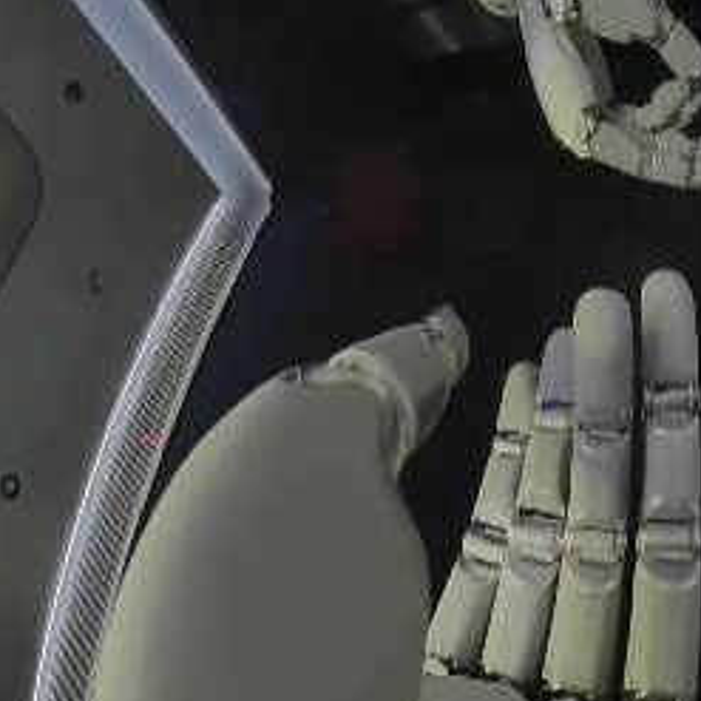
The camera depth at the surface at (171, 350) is 1.45m.
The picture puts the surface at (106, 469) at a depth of 1.27m.
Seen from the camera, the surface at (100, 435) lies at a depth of 1.31m.
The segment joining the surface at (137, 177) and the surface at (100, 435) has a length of 0.80m.
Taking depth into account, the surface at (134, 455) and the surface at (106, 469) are 0.12m apart.
